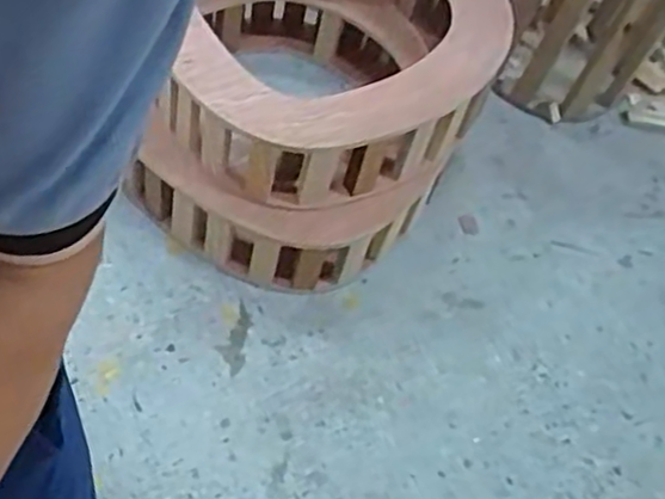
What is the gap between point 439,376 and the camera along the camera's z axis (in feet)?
4.47

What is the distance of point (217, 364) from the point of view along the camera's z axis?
1299 millimetres

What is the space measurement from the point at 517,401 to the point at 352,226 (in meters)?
0.41

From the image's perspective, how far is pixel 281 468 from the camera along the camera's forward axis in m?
1.23

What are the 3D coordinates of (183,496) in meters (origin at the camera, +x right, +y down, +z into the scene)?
(-0.218, 0.359, 1.171)

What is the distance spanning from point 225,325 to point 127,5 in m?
1.14

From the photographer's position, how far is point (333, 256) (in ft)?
4.55

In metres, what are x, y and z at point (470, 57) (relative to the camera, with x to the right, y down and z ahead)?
(0.215, -0.304, 1.323)

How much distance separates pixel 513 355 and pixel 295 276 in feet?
1.27

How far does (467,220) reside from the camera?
1568 millimetres

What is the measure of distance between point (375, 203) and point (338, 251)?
103 mm

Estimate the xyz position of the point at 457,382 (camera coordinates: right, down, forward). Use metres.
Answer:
(0.198, 0.215, 1.367)

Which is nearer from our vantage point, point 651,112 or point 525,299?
point 525,299

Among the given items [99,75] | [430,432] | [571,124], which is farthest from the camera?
[571,124]

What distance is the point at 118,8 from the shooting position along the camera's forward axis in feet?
0.71

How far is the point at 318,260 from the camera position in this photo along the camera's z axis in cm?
135.7

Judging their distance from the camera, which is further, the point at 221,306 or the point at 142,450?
the point at 221,306

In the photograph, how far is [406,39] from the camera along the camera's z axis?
1580 millimetres

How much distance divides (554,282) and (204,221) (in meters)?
0.62

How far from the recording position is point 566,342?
1457mm

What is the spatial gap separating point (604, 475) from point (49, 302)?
1.22m

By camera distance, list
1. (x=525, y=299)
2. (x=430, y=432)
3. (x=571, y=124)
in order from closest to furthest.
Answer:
(x=430, y=432) → (x=525, y=299) → (x=571, y=124)

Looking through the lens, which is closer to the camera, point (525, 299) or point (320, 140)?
point (320, 140)
